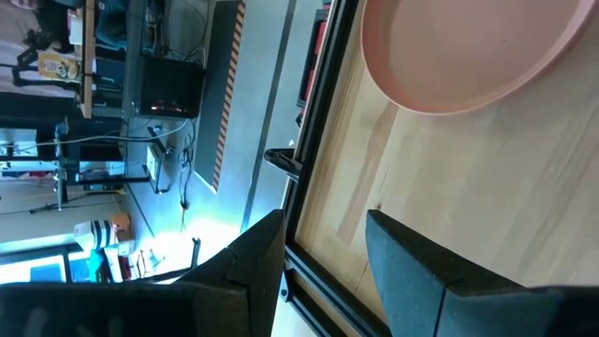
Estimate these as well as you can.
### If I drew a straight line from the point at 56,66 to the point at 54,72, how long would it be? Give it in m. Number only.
0.05

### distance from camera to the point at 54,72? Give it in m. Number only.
2.37

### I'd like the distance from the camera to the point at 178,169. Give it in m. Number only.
3.28

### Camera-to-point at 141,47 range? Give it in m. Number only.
2.61

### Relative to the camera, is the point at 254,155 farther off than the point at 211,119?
No

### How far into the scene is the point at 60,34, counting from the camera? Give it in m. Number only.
2.41

